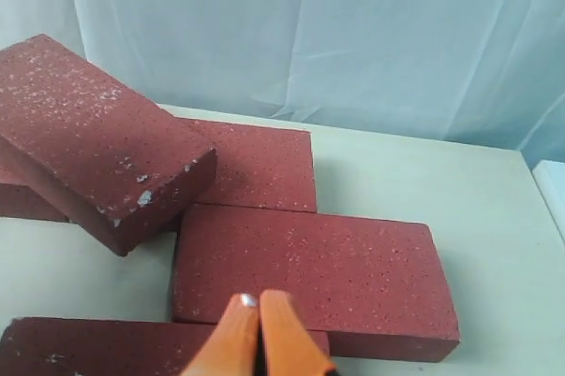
The tilted brick at (x=77, y=131): how far in front of the fingers, along the direction the hand points?
Options: 51 cm | 30 cm | 151 cm | 88 cm
Answer:
30 cm
how much left or right till im lined up with the flat brick at (x=312, y=277)
Options: right: 5 cm | left: 5 cm
Answer:
right: 5 cm
Is the flat brick at (x=312, y=277) still farther away than 10 cm along the line the tool tip is pointing?
Options: No | Yes
Answer:
Yes
Would the gripper have to move left or right to meet the tilted brick at (x=77, y=131)?
Options: left | right
Answer:
left
